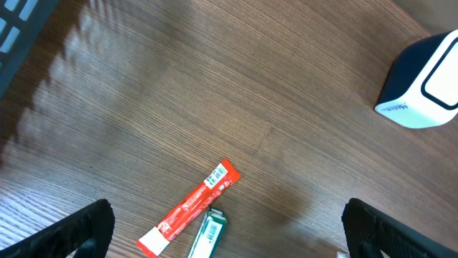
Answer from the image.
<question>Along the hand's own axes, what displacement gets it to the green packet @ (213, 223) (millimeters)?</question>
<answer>Left by 19 mm, then down by 153 mm, then forward by 132 mm.</answer>
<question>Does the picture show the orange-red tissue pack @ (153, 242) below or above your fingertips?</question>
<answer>Below.</answer>
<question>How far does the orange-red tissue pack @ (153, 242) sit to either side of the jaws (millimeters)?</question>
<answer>Left by 97 mm.</answer>
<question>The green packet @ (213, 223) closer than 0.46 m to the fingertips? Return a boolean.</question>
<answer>True</answer>
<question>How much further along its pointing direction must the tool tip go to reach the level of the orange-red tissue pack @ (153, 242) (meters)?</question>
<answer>0.132 m.</answer>
